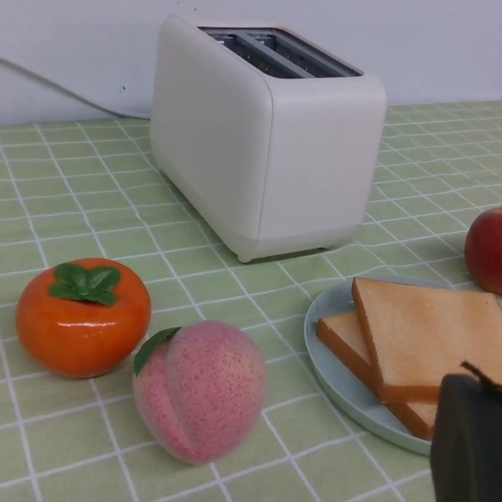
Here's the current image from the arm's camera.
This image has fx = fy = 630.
What's the depth of the peach seen at (201, 391) in this frame in inches?
=> 13.3 inches
Please check if the peach seen at (201, 391)'s width goes beyond 4 inches. Return a boolean.
=> False
How wide does the persimmon seen at (82, 315) measure in inches?
=> 3.3 inches
If I'm looking through this camera, how far away is the persimmon seen at (82, 315) in inches?
=> 14.8 inches
